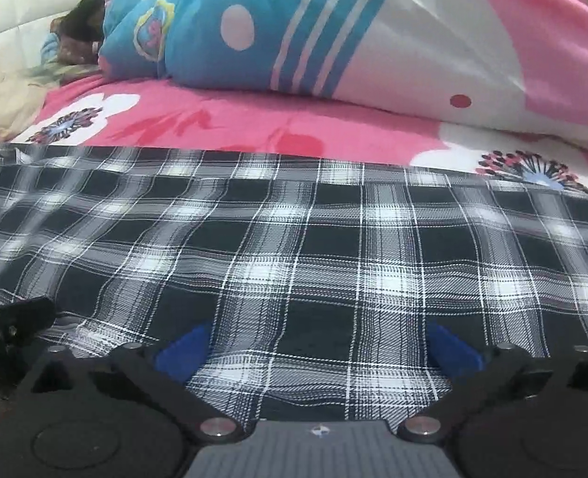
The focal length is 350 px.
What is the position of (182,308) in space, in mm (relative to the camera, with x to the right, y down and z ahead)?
(-53, 32, 156)

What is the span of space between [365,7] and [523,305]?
0.290m

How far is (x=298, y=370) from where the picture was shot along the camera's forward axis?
13.1 cm

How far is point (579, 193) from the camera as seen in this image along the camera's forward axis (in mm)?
214

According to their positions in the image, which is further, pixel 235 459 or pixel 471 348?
pixel 471 348

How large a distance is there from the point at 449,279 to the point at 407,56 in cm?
23.6

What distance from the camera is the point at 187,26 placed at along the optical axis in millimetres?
417

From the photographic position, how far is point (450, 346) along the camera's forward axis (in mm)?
118

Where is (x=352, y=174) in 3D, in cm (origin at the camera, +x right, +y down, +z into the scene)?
(4.2, -4.8, 25.3)

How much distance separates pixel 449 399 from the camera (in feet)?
0.197

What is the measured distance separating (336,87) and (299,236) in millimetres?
235

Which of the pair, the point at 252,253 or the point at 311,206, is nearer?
the point at 252,253

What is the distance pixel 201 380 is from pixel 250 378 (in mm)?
20

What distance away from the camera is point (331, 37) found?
30.8 centimetres

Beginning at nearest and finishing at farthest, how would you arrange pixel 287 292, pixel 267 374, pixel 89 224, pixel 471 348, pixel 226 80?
pixel 471 348 < pixel 267 374 < pixel 287 292 < pixel 89 224 < pixel 226 80

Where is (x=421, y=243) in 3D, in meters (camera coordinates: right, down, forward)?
(0.068, 0.002, 0.178)

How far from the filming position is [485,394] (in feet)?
0.196

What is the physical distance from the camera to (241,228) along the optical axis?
0.200 m

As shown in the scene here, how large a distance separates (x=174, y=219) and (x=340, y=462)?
0.630 feet

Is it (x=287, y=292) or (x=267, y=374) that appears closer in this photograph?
(x=267, y=374)

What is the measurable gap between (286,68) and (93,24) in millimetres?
813

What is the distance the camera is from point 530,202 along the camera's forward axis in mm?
209

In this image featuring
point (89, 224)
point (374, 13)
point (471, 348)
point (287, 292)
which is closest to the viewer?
point (471, 348)
